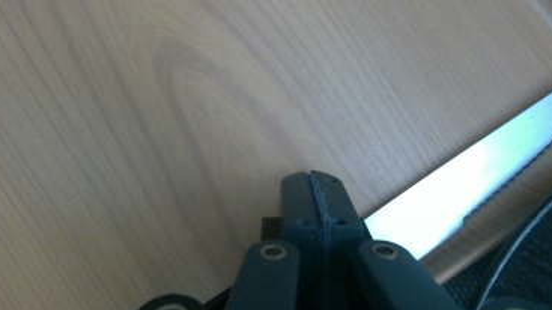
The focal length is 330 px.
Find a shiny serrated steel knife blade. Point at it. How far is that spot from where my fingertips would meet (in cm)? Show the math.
Where the fingertips would meet: at (303, 199), depth: about 11.2 cm
Shiny serrated steel knife blade: at (450, 193), depth: about 10.8 cm
Ahead = object depth - fingertip depth = 10.8 - 11.2 = -0.4 cm
Right of the fingertips: about 4.8 cm
Down from the fingertips: about -0.2 cm
Total distance = sqrt(ahead^2 + right^2 + down^2) = sqrt((-0.4)^2 + 4.8^2 + (-0.2)^2) = 4.8 cm
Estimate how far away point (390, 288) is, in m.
0.06
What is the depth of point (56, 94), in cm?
12.1
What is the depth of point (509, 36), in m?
0.11
